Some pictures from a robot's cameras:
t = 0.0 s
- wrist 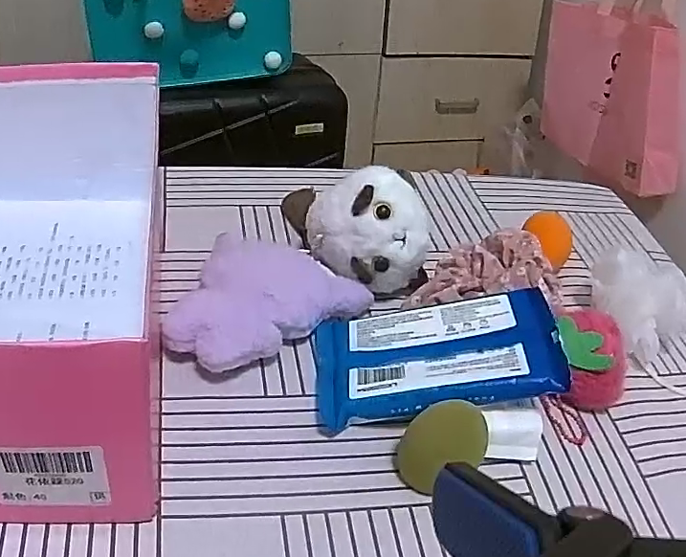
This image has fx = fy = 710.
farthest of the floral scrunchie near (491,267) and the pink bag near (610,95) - the pink bag
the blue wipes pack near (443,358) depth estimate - 0.362 m
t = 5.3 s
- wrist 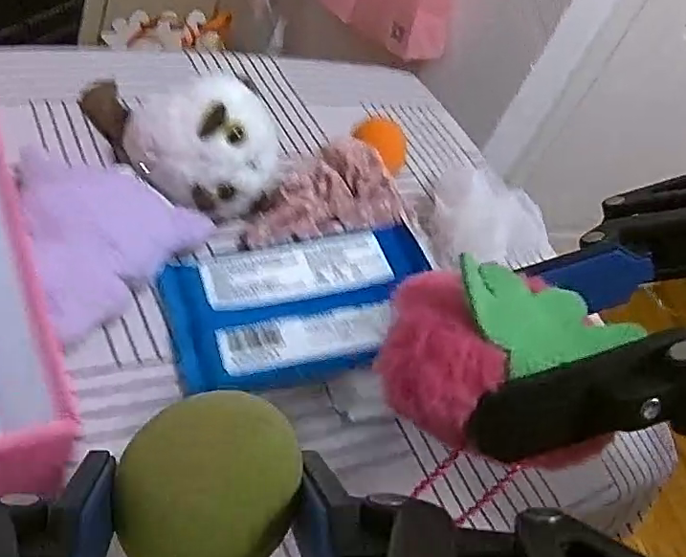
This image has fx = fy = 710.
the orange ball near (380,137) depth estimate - 0.455 m
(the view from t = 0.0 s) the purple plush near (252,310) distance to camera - 0.376 m
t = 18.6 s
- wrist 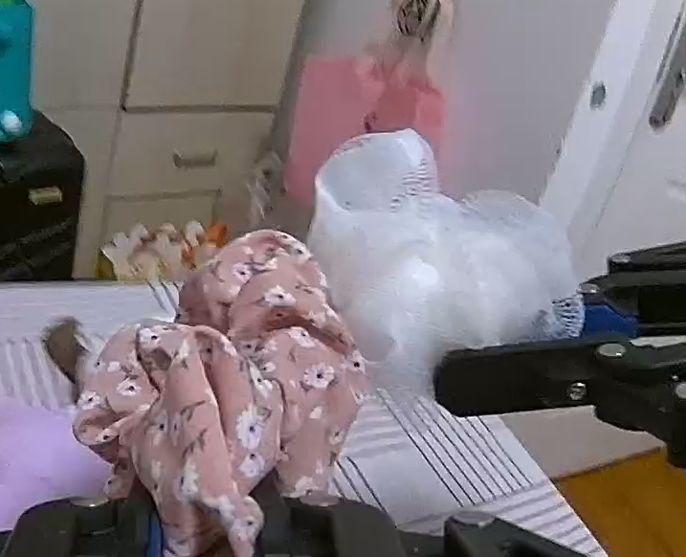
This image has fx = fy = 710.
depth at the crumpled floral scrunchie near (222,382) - 0.125 m
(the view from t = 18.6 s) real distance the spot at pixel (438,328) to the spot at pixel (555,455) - 1.374 m
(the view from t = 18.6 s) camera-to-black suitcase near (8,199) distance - 0.908 m
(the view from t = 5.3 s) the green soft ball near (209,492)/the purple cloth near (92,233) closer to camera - the green soft ball
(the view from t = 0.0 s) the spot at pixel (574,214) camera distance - 0.580 m
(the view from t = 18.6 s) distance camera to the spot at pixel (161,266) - 1.336 m
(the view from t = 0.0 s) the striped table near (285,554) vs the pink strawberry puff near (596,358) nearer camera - the striped table
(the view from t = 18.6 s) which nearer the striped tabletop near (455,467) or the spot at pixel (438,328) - the spot at pixel (438,328)
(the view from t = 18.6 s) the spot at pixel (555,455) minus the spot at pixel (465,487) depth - 0.995 m
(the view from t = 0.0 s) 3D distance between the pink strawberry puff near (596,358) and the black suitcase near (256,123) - 0.769 m
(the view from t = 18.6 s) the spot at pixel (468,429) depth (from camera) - 0.506 m
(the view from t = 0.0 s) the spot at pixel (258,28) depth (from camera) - 0.998 m
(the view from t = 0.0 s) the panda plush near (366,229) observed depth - 0.410 m
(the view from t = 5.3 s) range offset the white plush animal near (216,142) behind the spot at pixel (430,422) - 0.182 m
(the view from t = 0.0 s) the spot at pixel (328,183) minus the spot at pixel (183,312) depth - 0.196 m
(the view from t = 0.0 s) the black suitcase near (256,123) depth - 1.045 m
